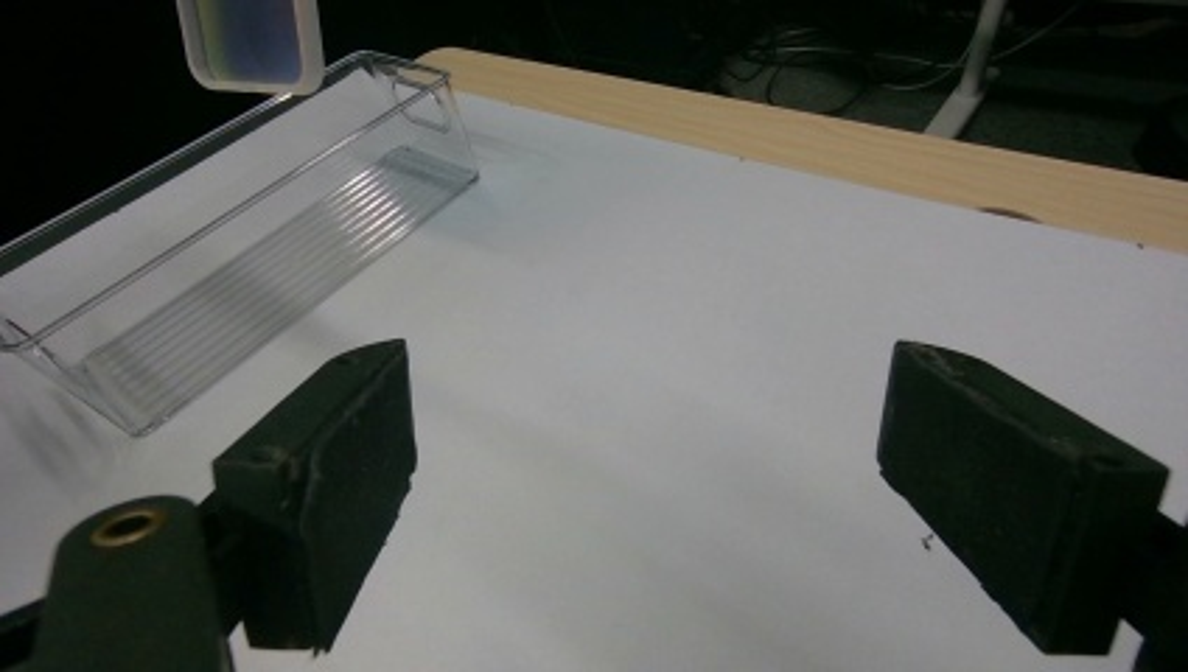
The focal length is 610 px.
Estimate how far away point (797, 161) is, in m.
0.40
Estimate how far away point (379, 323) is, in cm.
33.1
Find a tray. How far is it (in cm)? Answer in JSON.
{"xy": [191, 289], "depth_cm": 37.7}
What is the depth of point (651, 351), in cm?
28.7
